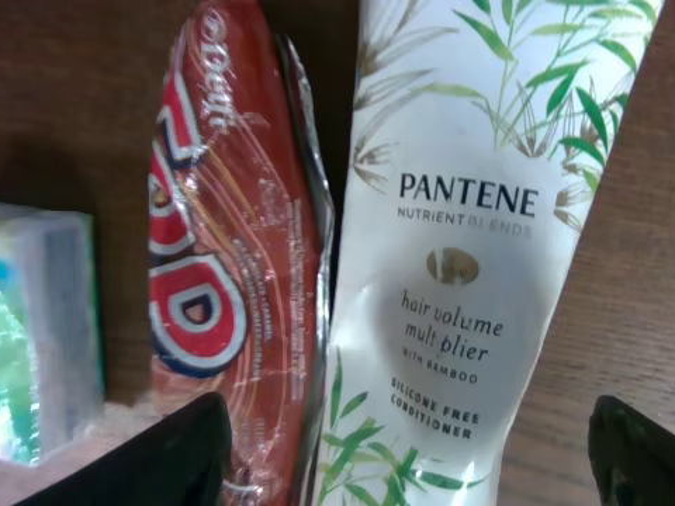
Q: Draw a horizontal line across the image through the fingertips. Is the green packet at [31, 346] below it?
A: no
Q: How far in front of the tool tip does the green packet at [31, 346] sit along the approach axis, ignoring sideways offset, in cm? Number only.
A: 2.9
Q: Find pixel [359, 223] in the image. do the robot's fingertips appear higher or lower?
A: lower
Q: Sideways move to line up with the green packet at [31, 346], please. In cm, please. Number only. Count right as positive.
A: -10.2
